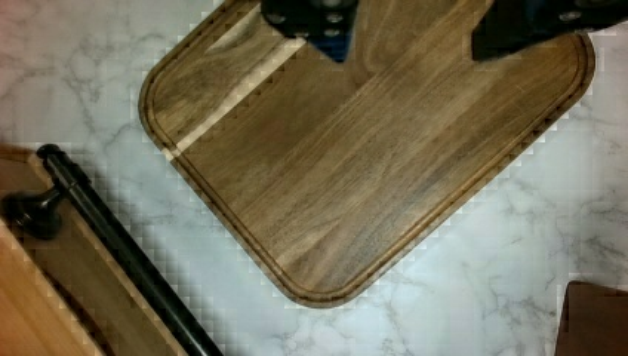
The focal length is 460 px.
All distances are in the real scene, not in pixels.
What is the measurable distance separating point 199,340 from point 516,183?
0.324m

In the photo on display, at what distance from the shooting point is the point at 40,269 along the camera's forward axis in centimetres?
35.5

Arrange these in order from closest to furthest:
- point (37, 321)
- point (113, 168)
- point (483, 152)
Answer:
1. point (37, 321)
2. point (483, 152)
3. point (113, 168)

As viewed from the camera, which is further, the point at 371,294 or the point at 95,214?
the point at 371,294

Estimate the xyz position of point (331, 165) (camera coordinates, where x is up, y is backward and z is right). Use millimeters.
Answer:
(8, -449, 10)

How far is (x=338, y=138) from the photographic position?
451 mm

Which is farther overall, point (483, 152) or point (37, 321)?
point (483, 152)

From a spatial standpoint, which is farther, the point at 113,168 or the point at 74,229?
the point at 113,168

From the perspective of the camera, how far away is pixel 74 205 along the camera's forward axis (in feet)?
1.288

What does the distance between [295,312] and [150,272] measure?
5.89 inches

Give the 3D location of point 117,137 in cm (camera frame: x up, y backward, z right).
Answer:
(3.8, -48.7, -21.6)

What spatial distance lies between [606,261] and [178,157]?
43.0 centimetres

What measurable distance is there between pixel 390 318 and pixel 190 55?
33.3 centimetres

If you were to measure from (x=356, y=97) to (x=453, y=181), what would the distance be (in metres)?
0.125

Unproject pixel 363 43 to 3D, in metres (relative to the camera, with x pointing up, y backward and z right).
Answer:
(0.129, -0.455, 0.043)

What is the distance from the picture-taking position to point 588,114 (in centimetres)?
44.5

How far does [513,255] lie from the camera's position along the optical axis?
44.2cm

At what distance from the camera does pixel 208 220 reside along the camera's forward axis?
0.472 m

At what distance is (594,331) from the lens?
0.377 meters

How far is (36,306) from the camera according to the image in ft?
1.124

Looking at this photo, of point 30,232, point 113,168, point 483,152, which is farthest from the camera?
point 113,168

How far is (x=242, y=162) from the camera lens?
458mm

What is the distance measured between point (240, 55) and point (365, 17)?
13.1cm
